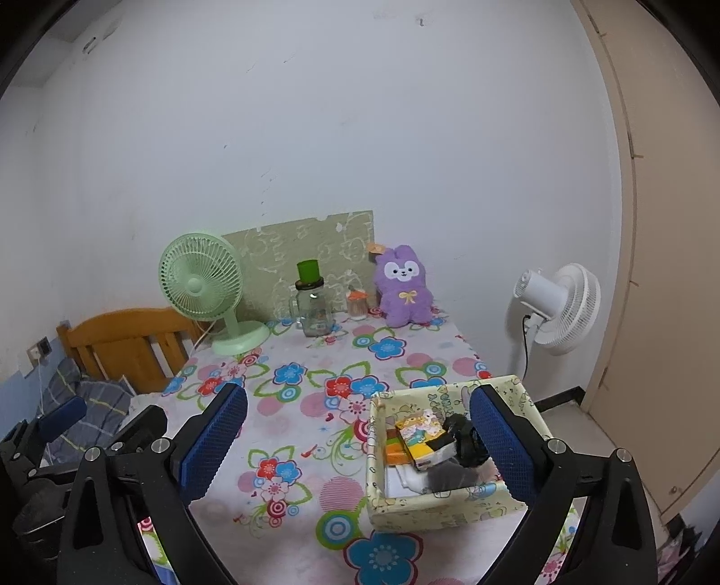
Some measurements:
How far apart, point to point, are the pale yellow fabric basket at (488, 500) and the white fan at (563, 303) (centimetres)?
Around 67.7 centimeters
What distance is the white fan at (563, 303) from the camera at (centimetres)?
Around 63.8 centimeters
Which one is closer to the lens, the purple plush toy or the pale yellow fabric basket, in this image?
The pale yellow fabric basket
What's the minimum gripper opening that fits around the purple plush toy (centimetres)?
Around 12.0 centimeters
